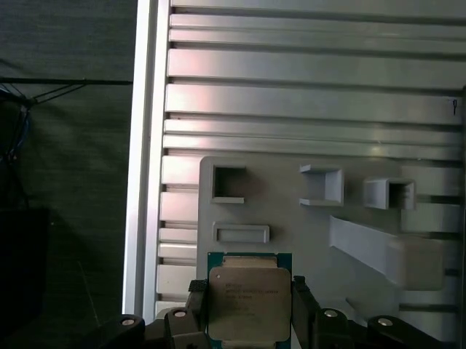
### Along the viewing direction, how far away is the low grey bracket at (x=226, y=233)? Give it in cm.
Its depth is about 29.9 cm.

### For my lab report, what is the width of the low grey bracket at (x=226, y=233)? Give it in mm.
I'd estimate 19 mm.

